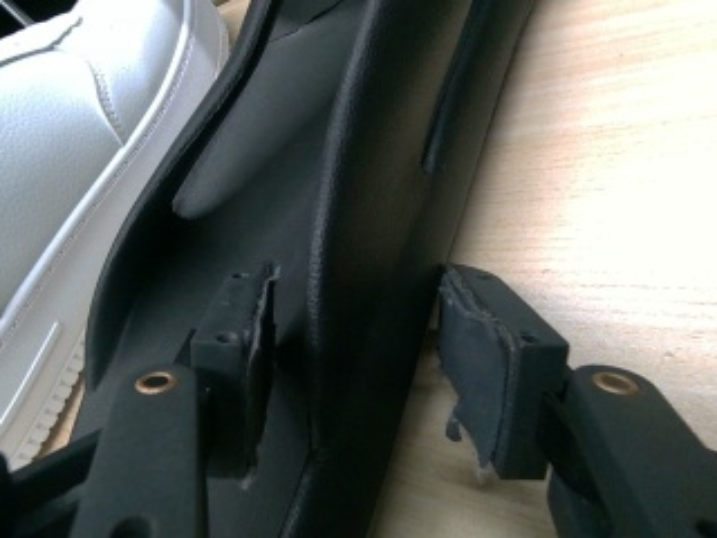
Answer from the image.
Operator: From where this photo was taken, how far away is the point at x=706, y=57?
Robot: The distance from the camera to the point at x=706, y=57 is 12.0 cm.
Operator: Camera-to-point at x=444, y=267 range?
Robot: In camera coordinates, the point at x=444, y=267 has a depth of 9.6 cm.
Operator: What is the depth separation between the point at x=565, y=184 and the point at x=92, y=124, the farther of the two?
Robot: The point at x=92, y=124 is farther from the camera than the point at x=565, y=184 by 5.7 cm.
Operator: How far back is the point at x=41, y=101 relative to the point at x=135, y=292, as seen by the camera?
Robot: The range offset of the point at x=41, y=101 beyond the point at x=135, y=292 is 3.2 cm.
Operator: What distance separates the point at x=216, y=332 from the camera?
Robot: Relative to the camera, the point at x=216, y=332 sits at a depth of 7.0 cm.
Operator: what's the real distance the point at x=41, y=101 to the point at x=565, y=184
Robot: The point at x=41, y=101 and the point at x=565, y=184 are 17.6 cm apart.
